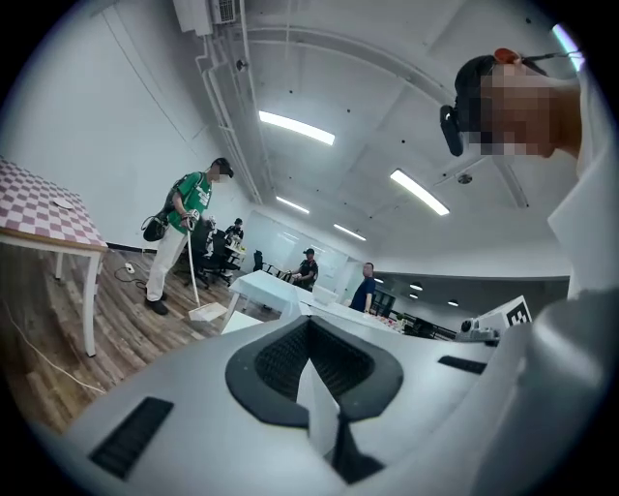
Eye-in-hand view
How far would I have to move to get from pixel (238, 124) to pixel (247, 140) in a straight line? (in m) 0.625 meters.
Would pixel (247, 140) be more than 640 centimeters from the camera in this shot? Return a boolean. False
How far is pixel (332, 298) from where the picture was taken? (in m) 0.479 meters.
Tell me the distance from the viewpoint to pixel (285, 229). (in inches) 229.3 inches.
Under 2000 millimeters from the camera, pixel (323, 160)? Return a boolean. False
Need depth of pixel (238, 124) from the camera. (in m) 2.565 meters.
